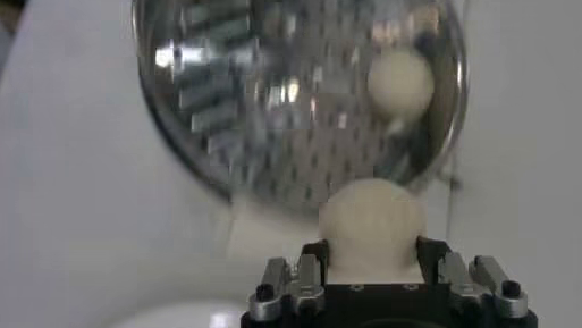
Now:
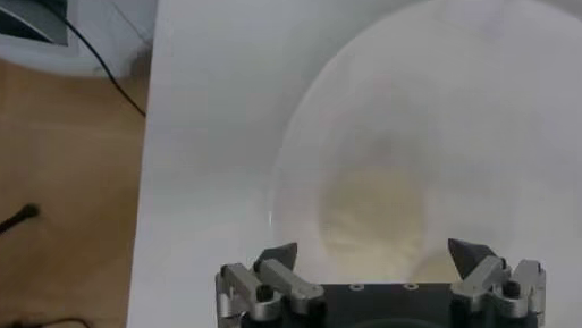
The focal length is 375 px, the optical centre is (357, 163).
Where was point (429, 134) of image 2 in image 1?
out of view
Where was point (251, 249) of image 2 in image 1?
out of view
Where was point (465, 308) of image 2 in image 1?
on the gripper
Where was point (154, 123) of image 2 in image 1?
out of view
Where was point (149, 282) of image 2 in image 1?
out of view
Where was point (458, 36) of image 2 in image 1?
out of view
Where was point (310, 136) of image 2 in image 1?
out of view
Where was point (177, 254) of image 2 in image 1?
out of view
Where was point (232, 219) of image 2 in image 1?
out of view
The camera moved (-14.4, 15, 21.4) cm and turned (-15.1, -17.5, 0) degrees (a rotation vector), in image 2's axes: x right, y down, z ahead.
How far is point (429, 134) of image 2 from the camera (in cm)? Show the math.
In image 1: out of view, so can't triangulate
Estimated depth ≈ 28.3 cm
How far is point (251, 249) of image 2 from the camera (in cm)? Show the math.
In image 1: out of view, so can't triangulate
Estimated depth ≈ 27.9 cm
